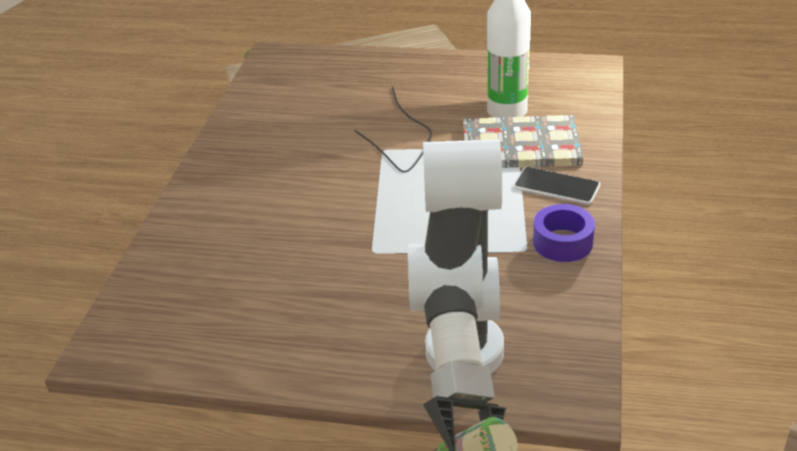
depth margin pixel (14, 421) over the book seen at (530, 139):
2 ft.
camera-to-pixel (468, 167) distance:
4 ft.
3D dist pixel (663, 62) to the book seen at (530, 139):
7 ft.
3D distance between pixel (631, 206) and the phone seen at (557, 185):
5 ft.
